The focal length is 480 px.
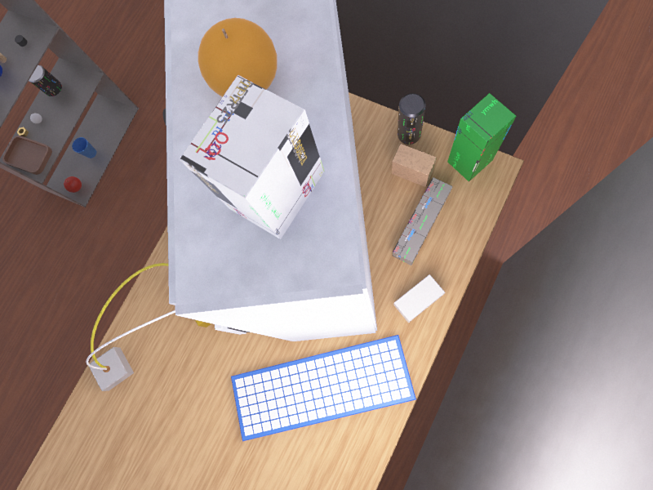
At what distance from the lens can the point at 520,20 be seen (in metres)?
1.122

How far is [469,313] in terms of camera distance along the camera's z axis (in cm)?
181.3

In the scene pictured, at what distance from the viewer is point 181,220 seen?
47.0 centimetres

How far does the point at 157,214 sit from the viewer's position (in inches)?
81.08

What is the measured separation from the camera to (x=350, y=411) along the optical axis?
37.83 inches

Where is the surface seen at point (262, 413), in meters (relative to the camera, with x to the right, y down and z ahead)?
(-0.129, 0.340, 0.977)

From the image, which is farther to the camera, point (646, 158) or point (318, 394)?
point (318, 394)

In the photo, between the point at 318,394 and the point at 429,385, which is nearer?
the point at 318,394

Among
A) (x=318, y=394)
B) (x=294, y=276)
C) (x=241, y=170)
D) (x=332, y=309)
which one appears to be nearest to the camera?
(x=241, y=170)

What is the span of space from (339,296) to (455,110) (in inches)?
52.65

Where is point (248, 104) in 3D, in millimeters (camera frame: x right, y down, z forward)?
(-57, -103, 356)

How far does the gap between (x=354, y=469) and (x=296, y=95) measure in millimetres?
753

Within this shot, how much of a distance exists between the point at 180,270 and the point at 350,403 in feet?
2.001

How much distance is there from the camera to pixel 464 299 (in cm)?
182.7

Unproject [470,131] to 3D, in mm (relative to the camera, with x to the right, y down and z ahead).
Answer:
(264, -207, 887)

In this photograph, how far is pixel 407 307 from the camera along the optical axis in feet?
3.170

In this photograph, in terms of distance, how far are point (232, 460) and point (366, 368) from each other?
33.0cm

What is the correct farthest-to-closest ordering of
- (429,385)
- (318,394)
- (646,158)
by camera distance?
(429,385) → (318,394) → (646,158)

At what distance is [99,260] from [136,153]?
0.491 metres

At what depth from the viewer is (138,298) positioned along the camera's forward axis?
108.3 centimetres

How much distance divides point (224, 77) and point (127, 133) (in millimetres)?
1937

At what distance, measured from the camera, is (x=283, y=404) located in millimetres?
976

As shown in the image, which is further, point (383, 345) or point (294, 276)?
point (383, 345)
